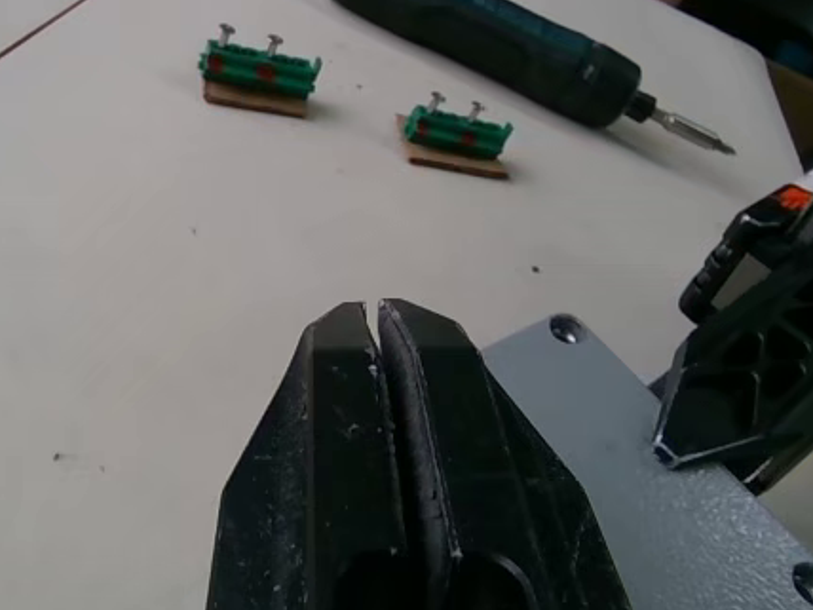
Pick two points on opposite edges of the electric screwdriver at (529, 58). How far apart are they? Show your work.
Physical size: about 3.5 cm
Edge pixels: (515, 88), (548, 21)
Size in the image = sqrt((548 - 515)^2 + (88 - 21)^2) = 75 px
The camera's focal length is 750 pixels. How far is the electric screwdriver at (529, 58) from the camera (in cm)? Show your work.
Distance from the camera = focal length * physical size / size in the image = 750 * 3.5 / 75 = 35.0 cm
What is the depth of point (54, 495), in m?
0.170
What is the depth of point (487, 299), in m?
0.268
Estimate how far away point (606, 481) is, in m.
0.135
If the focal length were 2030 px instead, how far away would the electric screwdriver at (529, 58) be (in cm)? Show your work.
Distance from the camera = focal length * physical size / size in the image = 2030 * 3.5 / 75 = 94.7 cm
